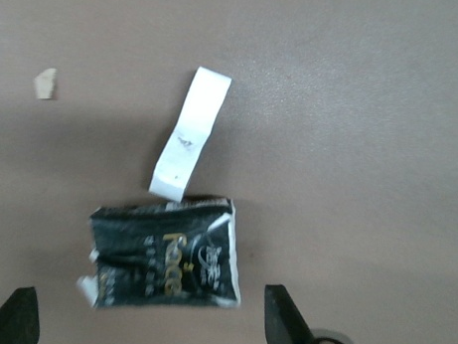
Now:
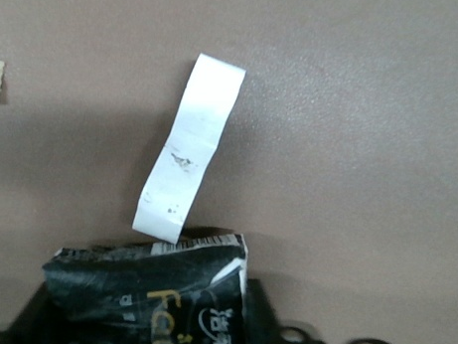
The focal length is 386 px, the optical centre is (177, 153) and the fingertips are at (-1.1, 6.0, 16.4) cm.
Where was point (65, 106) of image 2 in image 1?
[100, 102]
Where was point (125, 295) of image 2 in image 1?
[148, 236]
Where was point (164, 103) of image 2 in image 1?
[173, 101]
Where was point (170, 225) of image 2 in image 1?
[176, 188]
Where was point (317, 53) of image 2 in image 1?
[285, 65]
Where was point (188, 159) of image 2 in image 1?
[190, 141]
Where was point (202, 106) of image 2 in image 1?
[200, 104]
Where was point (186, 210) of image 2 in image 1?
[187, 177]
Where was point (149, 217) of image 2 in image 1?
[161, 182]
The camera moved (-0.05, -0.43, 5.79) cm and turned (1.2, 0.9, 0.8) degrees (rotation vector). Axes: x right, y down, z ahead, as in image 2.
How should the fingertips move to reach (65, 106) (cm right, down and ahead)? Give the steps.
Match in image 1: (100, 102)
Lens distortion: small
Corrected for the turn = (100, 102) rotated by (-1.2, -0.9, -0.8) degrees = (93, 111)
Disparity in x = 93 − 65 = 28 px
Pixels from centre = 93 − 177 = -84 px
Depth = (focal length × move right − pixels from centre × move ahead) / disparity = (386 × (-0.05) − (-84) × 5.79) / 28 = (-19.3 − (-486.36)) / 28 = 467.06 / 28 = 16.7 cm
Right of the camera = (x − centre x) × depth / focal length = (65 − 177) × 16.7 / 386 = -4.8 cm
Down from the camera = (y − centre y) × depth / focal length = (106 − 153) × 16.7 / 386 = -2.0 cm
From the fingertips = (right, down, depth) − fingertips = (-4.8, -2.0, 16.7) − (-1.1, 6.0, 16.4) = (-3.7, -8.0, 0.3) cm
Would closing now pinch that exact spot? no
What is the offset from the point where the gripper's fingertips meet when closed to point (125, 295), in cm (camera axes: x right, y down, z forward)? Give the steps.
Match in image 1: (148, 236)
Lens distortion: small
Corrected for the turn = (148, 236) rotated by (-1.2, -0.9, -0.8) degrees = (143, 245)
Disparity in y = 245 − 295 = -50 px
Pixels from centre = 245 − 153 = 92 px
Depth = (focal length × move down − pixels from centre × move ahead) / disparity = (386 × (-0.43) − 92 × 5.79) / (-50) = (-165.98 − 532.68) / (-50) = -698.66 / (-50) = 14.0 cm
Right of the camera = (x − centre x) × depth / focal length = (125 − 177) × 14.0 / 386 = -1.9 cm
Down from the camera = (y − centre y) × depth / focal length = (295 − 153) × 14.0 / 386 = 5.2 cm
From the fingertips = (right, down, depth) − fingertips = (-1.9, 5.2, 14.0) − (-1.1, 6.0, 16.4) = (-0.8, -0.8, -2.4) cm
Would closing now pinch that exact spot? maybe
